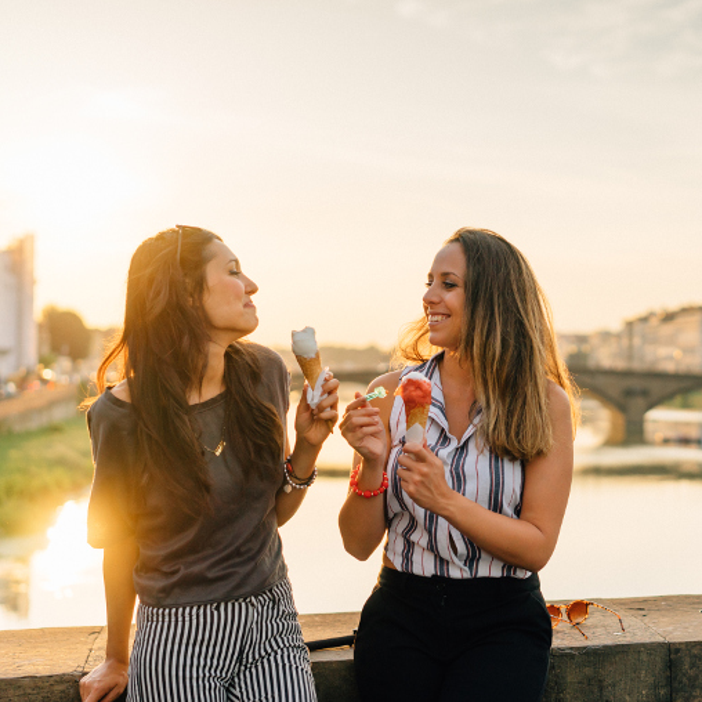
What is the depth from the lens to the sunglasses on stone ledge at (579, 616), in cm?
215.8
